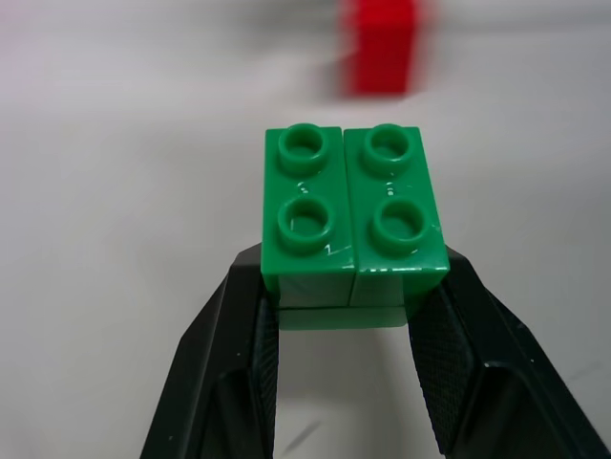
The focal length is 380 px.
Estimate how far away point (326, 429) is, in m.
0.099
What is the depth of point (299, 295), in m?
0.076
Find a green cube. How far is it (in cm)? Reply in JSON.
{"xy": [308, 255], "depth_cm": 6.8}
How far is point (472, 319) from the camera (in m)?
0.063
